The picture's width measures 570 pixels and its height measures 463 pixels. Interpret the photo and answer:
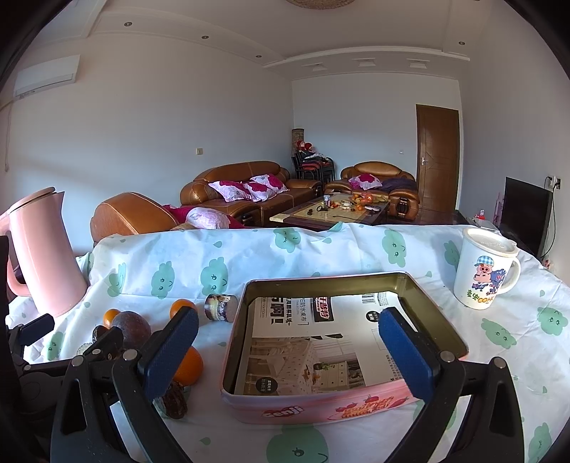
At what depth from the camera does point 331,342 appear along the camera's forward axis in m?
0.213

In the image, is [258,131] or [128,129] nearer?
[128,129]

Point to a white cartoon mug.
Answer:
(486,269)

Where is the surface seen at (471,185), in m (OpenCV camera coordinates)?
(3.158, -1.024, 2.662)

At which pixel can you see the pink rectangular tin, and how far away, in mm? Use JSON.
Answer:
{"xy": [320, 406], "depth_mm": 118}

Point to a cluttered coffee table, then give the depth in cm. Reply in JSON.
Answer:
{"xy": [331, 212], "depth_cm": 185.8}

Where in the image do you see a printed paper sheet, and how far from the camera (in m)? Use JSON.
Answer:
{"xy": [313, 342], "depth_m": 0.216}

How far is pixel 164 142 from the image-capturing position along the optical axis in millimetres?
2108

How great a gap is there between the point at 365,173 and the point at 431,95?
2.279 metres

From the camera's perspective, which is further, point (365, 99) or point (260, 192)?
point (365, 99)

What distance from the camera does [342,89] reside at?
355.7 centimetres

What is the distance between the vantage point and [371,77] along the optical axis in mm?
3180

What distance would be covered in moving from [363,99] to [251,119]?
7.432 ft

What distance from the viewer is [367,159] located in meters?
3.885

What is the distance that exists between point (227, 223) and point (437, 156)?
4.049 metres

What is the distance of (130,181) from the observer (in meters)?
1.857

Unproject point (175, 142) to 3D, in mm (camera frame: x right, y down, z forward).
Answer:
(-1387, -1271, 2235)

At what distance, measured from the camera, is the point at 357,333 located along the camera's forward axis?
0.726 feet

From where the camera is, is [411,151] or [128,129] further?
[411,151]

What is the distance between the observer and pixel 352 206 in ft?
6.654

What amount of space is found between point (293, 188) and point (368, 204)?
1.646 meters
